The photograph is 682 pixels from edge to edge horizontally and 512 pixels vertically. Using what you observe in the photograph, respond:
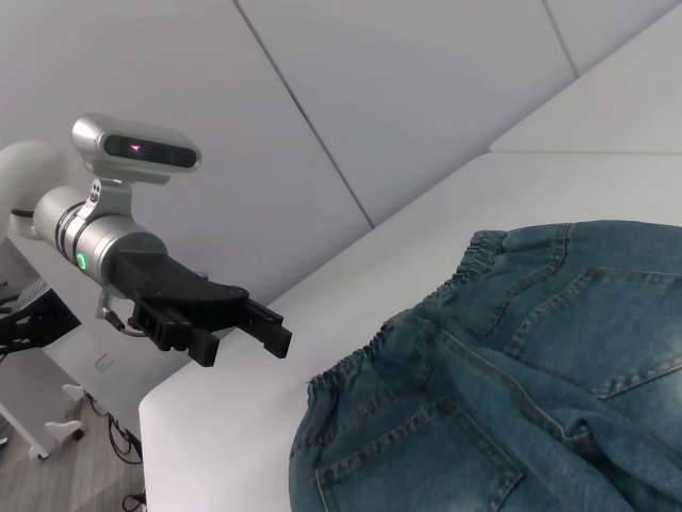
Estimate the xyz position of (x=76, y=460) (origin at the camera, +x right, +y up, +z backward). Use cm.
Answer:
(-120.0, -89.4, -287.8)

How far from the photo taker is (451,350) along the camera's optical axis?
0.482 m

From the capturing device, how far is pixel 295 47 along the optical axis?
83.5 cm

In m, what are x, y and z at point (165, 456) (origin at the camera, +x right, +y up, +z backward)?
(-0.187, -0.204, -0.668)

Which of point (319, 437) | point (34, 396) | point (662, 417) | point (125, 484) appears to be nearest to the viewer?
point (662, 417)

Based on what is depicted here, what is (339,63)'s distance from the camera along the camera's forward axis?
85.8 cm

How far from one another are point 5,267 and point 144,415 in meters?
1.418

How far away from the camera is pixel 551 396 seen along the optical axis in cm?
38.3

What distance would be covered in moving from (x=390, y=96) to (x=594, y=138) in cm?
27.6

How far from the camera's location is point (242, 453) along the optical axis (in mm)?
584

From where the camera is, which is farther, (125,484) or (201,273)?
(125,484)

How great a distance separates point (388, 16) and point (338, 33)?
2.92 inches

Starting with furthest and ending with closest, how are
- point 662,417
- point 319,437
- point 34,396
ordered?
point 34,396
point 319,437
point 662,417

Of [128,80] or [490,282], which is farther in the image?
[128,80]

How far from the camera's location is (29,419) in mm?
3150

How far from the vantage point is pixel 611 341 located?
1.393ft

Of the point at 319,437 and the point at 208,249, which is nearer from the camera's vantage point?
the point at 319,437

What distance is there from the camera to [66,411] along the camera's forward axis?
3435mm

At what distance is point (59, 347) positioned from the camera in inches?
65.20

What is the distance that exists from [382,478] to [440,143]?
0.598m

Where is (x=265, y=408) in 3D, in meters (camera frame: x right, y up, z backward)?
(-0.080, -0.147, -0.633)

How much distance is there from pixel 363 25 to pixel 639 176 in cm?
42.0

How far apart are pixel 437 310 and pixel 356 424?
115 mm
